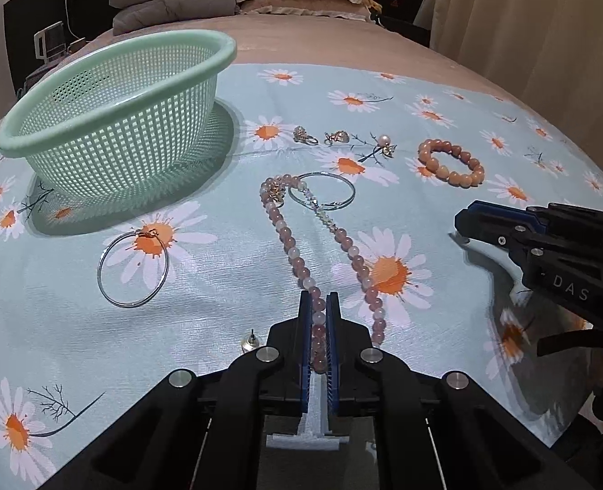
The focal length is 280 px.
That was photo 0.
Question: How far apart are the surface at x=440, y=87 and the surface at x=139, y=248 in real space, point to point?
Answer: Approximately 20.2 in.

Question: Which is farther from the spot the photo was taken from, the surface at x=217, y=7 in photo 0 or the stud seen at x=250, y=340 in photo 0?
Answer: The surface at x=217, y=7 in photo 0.

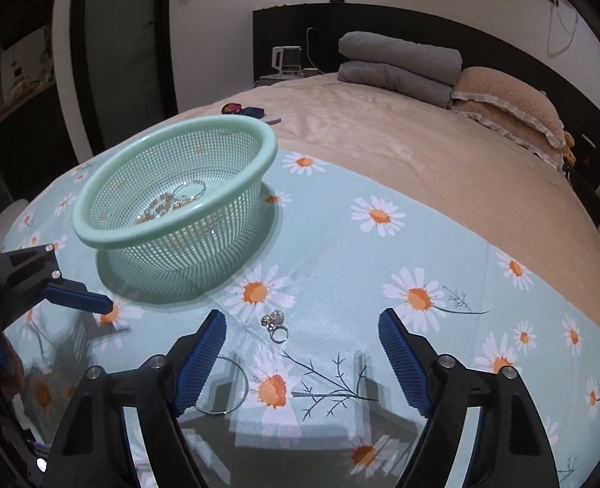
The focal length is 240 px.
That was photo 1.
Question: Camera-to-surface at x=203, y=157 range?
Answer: Approximately 11.2 in.

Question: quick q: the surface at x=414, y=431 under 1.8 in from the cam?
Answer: No.

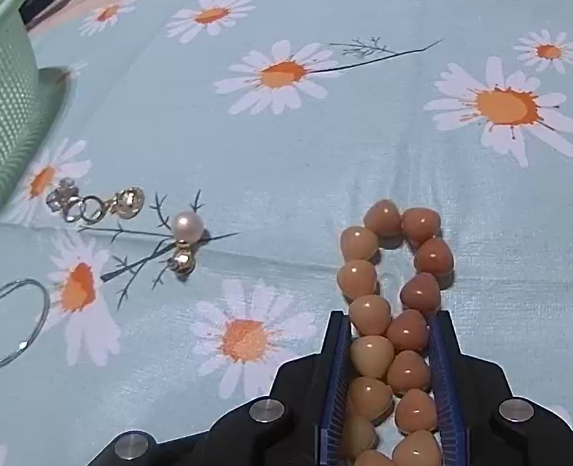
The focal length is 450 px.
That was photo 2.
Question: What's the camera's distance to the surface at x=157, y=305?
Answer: Approximately 5.8 in.

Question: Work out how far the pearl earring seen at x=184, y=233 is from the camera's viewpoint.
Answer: Approximately 6.2 in.

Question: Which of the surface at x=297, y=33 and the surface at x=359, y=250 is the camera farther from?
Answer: The surface at x=297, y=33.

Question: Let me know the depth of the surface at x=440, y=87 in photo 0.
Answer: Approximately 15.7 in.

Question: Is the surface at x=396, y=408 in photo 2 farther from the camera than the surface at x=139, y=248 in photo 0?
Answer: No.

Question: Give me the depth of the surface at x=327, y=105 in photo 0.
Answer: Approximately 10.7 in.

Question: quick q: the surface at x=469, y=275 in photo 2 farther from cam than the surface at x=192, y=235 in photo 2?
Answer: No.

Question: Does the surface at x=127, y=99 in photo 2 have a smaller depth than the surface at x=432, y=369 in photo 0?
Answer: No.

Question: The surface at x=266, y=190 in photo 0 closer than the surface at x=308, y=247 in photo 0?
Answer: No.

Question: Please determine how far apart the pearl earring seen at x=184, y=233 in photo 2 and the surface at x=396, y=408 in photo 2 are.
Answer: Approximately 3.6 in.

